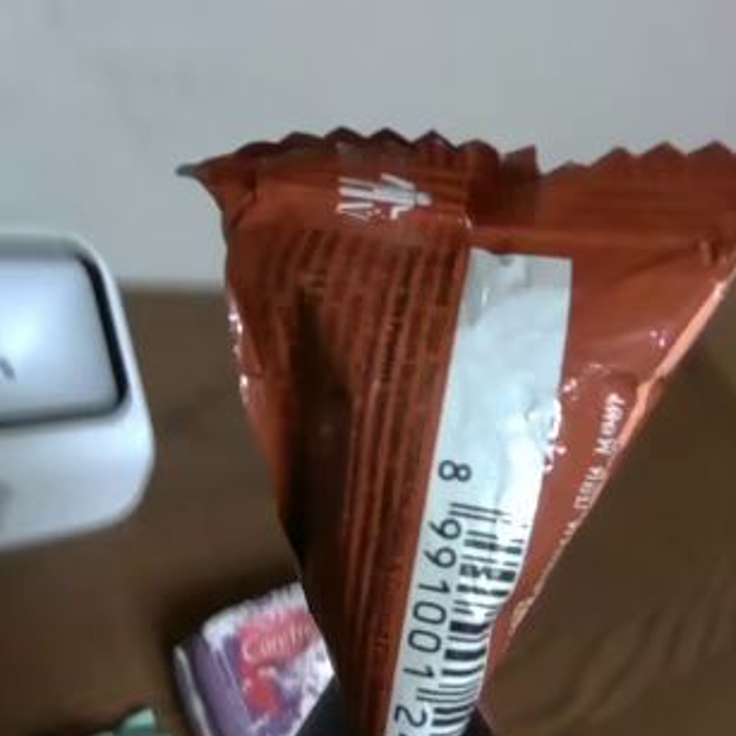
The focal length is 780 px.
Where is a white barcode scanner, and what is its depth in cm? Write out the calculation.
Location: (22, 336)
Opposite edges: (9, 231), (53, 537)
Size in pixels = sqrt((53 - 9)**2 + (537 - 231)**2) = 309 px
Actual size ~ 13.8 cm
Depth = focal length * actual size / size in pixels = 780 * 13.8 / 309 = 34.8 cm
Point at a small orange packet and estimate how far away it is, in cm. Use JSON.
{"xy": [473, 296], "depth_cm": 6.7}
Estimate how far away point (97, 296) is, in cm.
35.9
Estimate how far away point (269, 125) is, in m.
0.432
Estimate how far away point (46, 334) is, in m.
0.341
